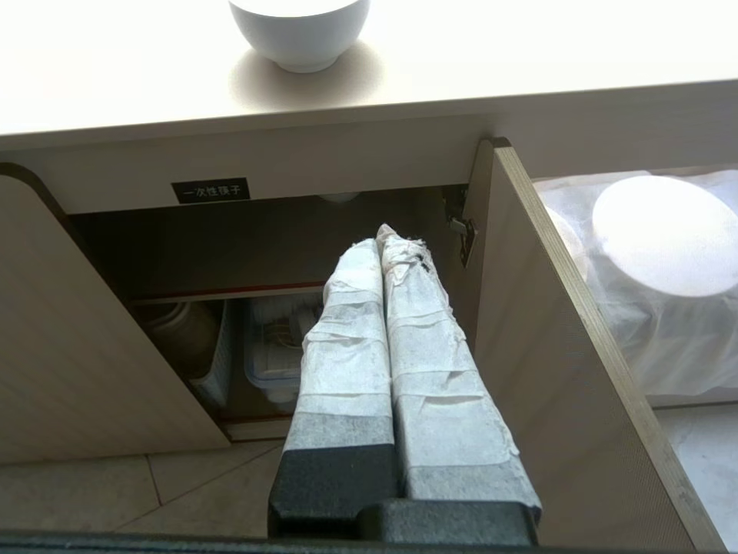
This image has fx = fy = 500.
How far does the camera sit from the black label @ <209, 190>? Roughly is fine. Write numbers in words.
forty-five centimetres
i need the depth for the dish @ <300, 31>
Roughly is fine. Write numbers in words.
thirty-four centimetres
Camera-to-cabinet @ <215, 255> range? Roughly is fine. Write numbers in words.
eighty-one centimetres
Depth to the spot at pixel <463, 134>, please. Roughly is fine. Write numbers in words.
forty-one centimetres
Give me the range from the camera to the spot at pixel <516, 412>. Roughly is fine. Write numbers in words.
forty-four centimetres
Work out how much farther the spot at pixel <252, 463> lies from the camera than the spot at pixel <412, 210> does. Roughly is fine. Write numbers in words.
twenty-six centimetres
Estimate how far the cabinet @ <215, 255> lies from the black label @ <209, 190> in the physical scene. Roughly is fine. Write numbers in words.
thirty-nine centimetres
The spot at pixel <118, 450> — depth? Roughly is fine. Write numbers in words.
one hundred four centimetres
